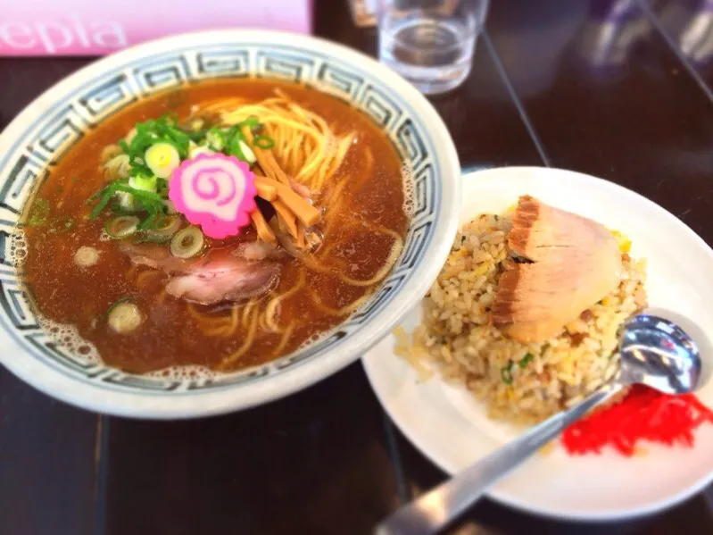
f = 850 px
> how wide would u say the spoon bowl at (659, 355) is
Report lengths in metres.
I'd estimate 0.045 metres.
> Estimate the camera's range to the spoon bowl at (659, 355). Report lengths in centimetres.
Roughly 41.4 centimetres.
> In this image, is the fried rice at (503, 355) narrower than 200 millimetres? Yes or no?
yes
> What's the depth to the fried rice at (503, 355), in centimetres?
It's about 41.5 centimetres away.
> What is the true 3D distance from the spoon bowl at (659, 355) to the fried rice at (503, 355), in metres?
About 0.076 metres.
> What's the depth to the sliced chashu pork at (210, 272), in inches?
About 16.3 inches from the camera.
